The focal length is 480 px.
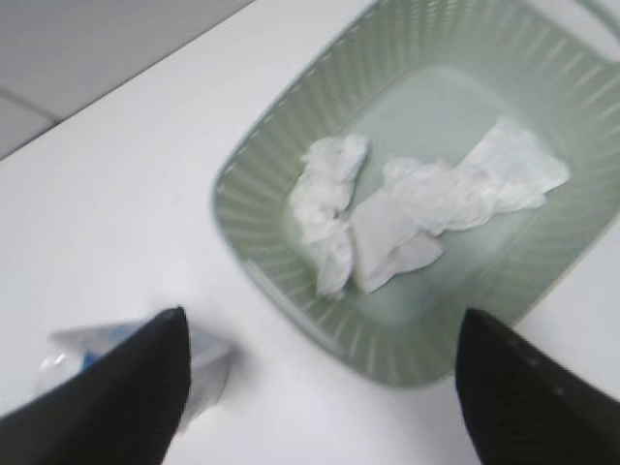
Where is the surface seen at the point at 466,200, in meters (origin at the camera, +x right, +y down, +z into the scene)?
(0.100, -0.011, 0.305)

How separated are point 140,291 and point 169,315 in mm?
229

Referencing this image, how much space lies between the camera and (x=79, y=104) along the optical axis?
0.34m

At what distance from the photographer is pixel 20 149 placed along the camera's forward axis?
34.5cm

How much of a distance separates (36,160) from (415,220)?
26.8 cm

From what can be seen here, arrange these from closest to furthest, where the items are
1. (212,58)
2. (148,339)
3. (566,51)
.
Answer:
(148,339) → (566,51) → (212,58)

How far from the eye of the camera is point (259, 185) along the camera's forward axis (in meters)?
0.28

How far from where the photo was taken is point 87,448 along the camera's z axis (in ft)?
0.23

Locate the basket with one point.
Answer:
(263, 237)

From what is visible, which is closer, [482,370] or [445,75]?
[482,370]

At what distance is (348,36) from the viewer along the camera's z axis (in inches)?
9.82

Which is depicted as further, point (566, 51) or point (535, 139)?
point (535, 139)

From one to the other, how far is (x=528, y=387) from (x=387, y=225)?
221 millimetres

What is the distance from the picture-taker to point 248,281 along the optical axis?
319 millimetres

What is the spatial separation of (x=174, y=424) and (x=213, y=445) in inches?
8.78

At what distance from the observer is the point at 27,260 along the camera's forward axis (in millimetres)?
334

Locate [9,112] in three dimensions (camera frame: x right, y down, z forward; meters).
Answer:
(-0.189, -0.065, 0.302)

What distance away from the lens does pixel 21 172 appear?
34.3cm
